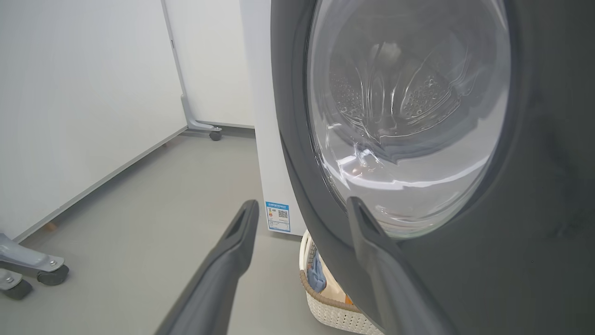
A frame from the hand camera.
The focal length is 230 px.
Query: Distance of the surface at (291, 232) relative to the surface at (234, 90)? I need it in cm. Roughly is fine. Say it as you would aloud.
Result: seventy-seven centimetres
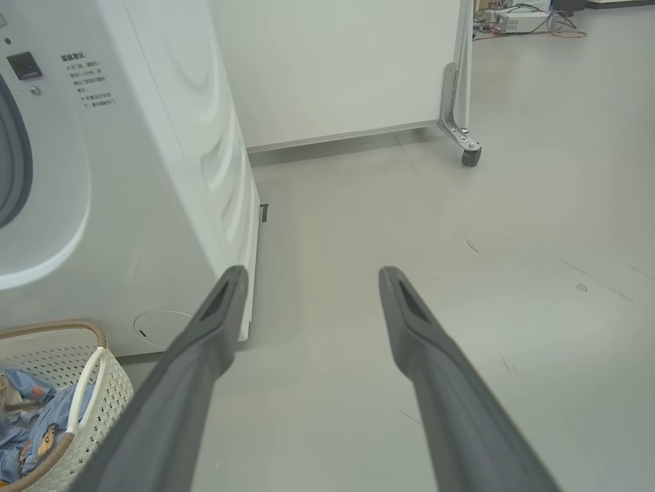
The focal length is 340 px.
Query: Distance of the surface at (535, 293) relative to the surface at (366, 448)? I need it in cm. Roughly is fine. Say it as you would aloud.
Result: thirty-nine centimetres
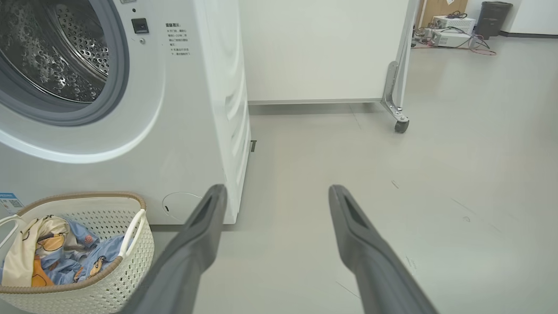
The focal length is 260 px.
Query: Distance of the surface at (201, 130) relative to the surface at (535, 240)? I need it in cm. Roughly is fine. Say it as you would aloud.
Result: seventy-eight centimetres
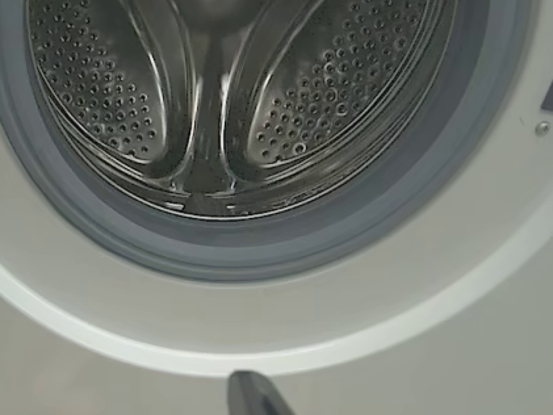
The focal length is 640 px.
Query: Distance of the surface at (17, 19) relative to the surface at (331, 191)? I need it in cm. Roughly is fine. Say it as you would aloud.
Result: twenty-four centimetres
